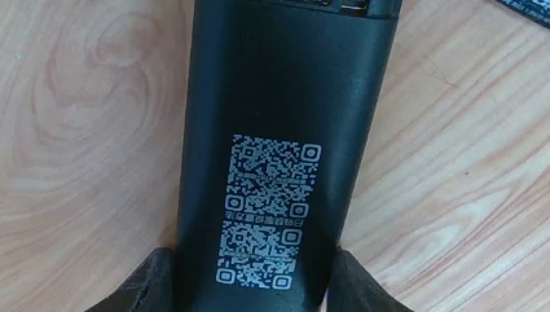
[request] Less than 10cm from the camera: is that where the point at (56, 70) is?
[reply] nope
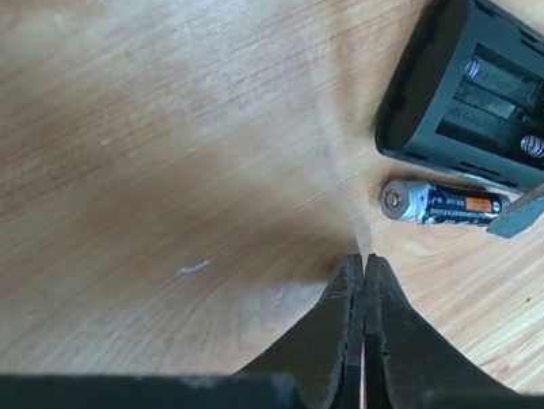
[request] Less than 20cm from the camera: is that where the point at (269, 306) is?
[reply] yep
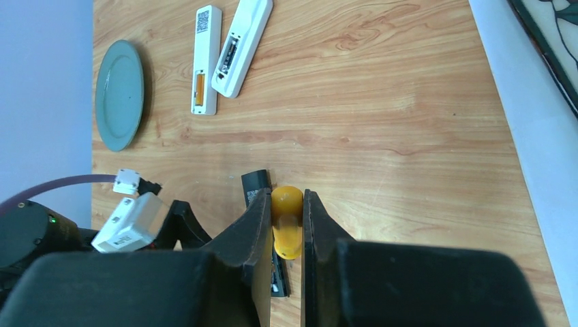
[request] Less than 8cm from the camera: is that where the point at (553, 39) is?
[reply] nope
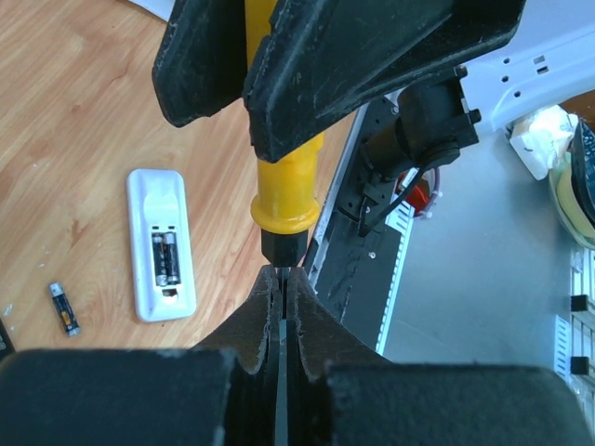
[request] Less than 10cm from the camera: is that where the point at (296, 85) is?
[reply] yep
